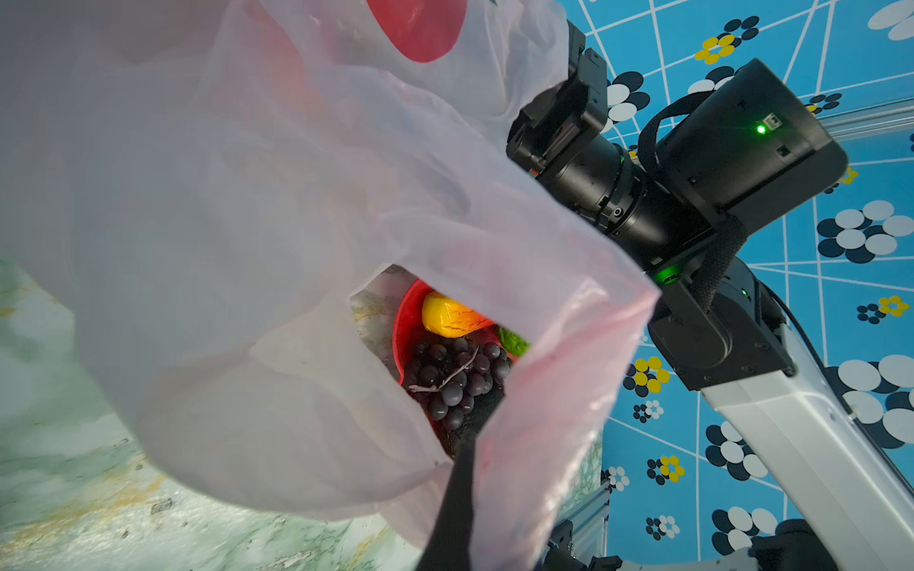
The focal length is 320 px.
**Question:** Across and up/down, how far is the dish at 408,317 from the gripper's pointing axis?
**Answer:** Shift 5.6 centimeters left and 7.7 centimeters down.

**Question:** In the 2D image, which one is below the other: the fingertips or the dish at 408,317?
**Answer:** The fingertips appear below the dish at 408,317 in the 2D image.

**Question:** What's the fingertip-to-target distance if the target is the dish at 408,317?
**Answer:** Distance is 19.9 centimeters.

